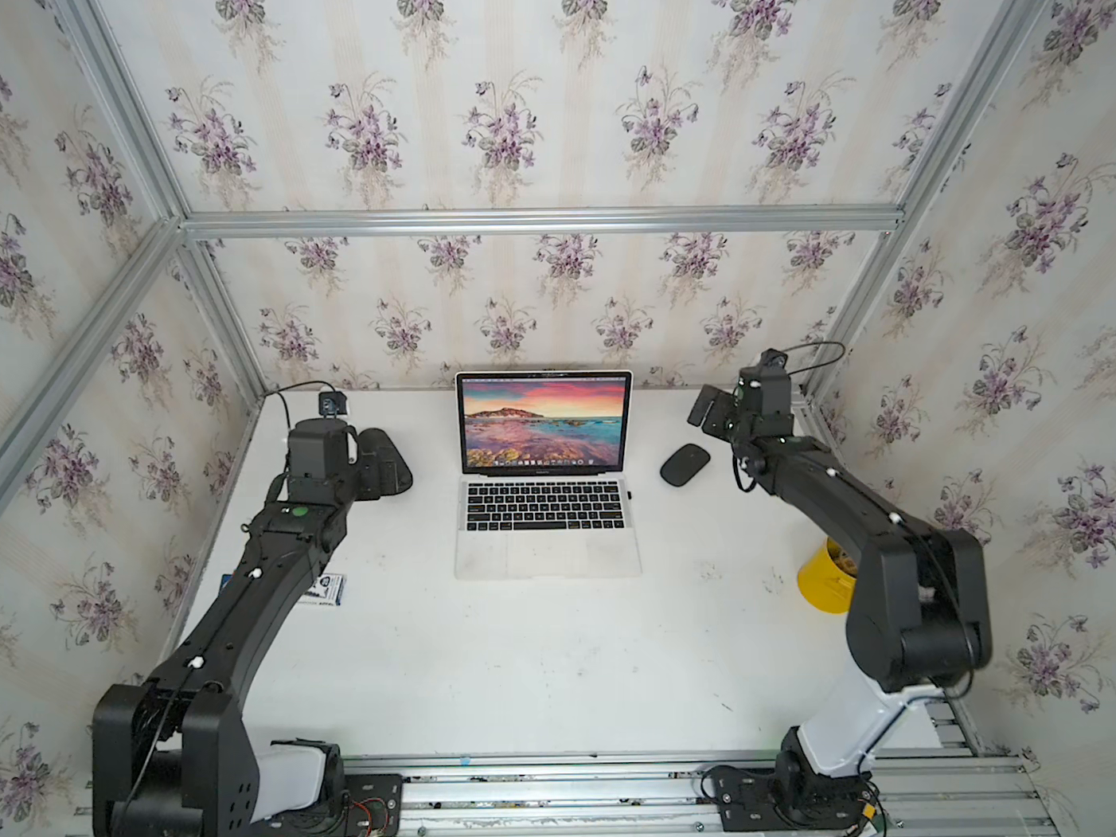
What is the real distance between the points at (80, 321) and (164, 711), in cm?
58.4
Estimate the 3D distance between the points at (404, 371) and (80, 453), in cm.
59.8
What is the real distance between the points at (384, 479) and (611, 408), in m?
0.428
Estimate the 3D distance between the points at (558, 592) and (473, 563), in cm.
14.8
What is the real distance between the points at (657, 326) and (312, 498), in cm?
79.2
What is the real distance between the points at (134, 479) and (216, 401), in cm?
26.8
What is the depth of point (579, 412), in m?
1.016
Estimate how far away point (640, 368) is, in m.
1.236
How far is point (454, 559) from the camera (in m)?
0.974
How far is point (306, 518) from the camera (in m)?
0.593
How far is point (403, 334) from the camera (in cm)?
117.5
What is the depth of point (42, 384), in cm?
69.0
